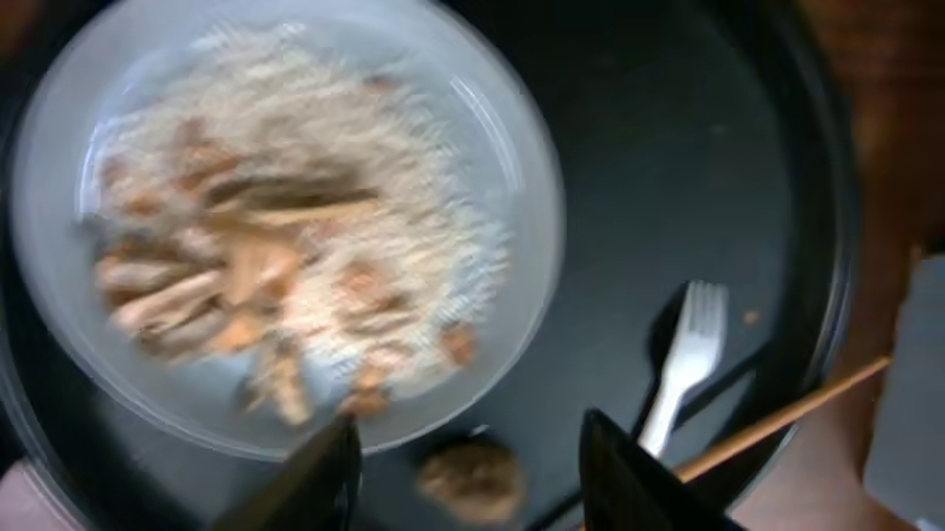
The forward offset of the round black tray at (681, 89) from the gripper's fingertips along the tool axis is 142 mm.
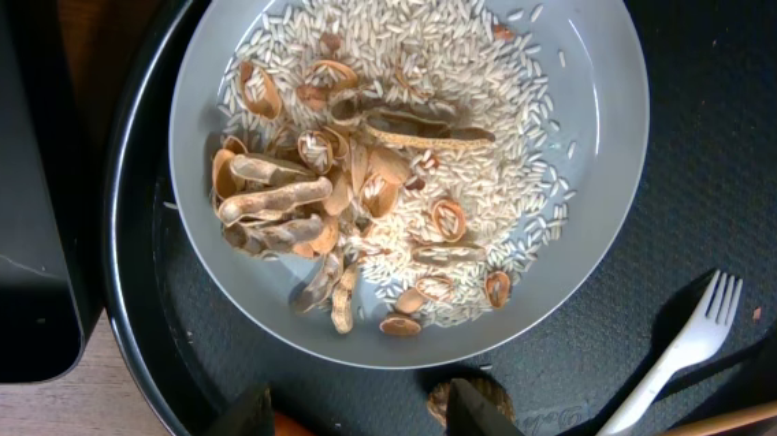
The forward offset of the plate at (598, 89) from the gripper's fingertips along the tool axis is 118 mm.
